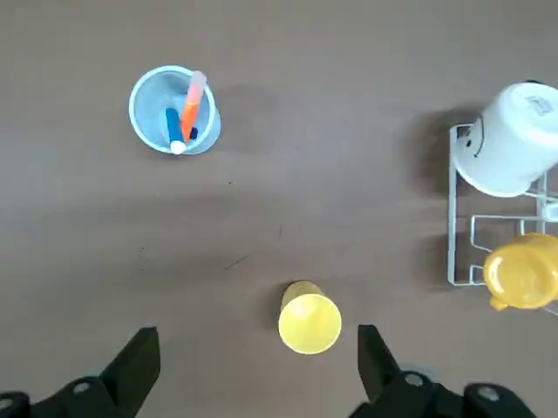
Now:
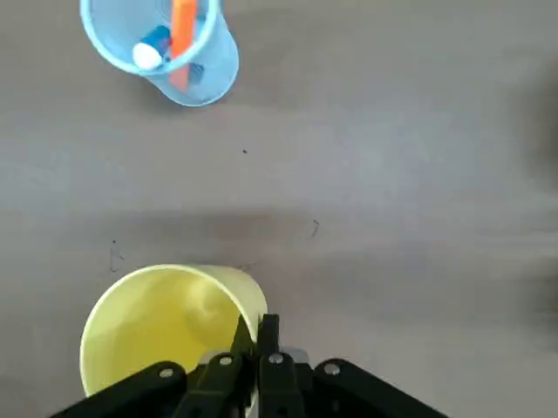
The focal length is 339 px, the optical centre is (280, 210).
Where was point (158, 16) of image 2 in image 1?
[165, 97]
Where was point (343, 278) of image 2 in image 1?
[301, 261]
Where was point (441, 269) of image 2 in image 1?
[363, 249]
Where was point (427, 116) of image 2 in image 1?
[348, 153]
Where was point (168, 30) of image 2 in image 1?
[177, 112]
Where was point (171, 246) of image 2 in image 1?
[184, 251]
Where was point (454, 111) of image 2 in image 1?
[364, 149]
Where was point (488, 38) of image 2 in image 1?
[381, 102]
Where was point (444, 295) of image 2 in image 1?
[365, 266]
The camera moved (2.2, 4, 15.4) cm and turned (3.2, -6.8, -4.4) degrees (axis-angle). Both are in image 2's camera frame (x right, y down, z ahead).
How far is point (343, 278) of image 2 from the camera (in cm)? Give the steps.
Same point in image 1: (301, 261)
Lens distortion: small
With the camera's turn undone = (301, 261) rotated by (-3.2, 6.8, 4.4) degrees = (337, 284)
Shift in x = 337 - 343 = -6 px, too small to triangulate
Depth by eye ≈ 31.0 cm
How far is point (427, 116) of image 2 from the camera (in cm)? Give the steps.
Same point in image 1: (348, 153)
Lens distortion: small
With the camera's turn undone = (348, 153) rotated by (-3.2, 6.8, 4.4) degrees = (394, 178)
Shift in y = 178 - 116 = 62 px
Pixels from centre = 178 - 210 = -32 px
Depth = (focal length · move down - pixels from centre · move ahead) / shift = (339 · 4 - (-32) · 15.4) / 62 = (1356 - (-492.8)) / 62 = 1848.8 / 62 = 29.8 cm
